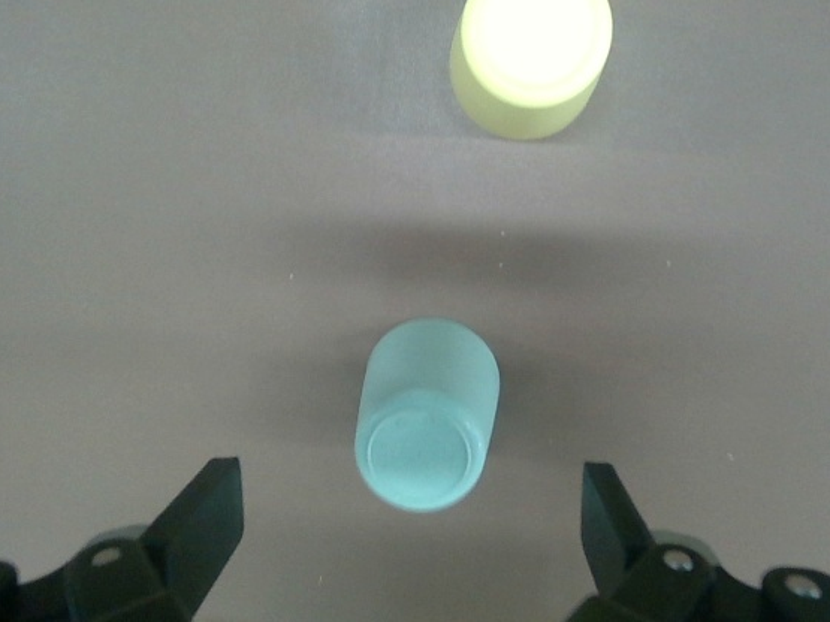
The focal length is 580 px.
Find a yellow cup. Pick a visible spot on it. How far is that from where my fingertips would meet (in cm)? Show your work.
Where the fingertips would meet: at (417, 476), depth: about 16.4 cm
Yellow cup: at (530, 42), depth: about 21.3 cm
Forward = object depth - fingertip depth = 21.3 - 16.4 = 4.9 cm
Right of the fingertips: about 3.8 cm
Down from the fingertips: about -14.2 cm
Total distance = sqrt(forward^2 + right^2 + down^2) = sqrt(4.9^2 + 3.8^2 + (-14.2)^2) = 15.5 cm
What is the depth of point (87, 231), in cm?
31.8
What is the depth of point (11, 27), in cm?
30.1
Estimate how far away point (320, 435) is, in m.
0.33
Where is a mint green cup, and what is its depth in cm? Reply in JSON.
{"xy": [423, 420], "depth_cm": 23.9}
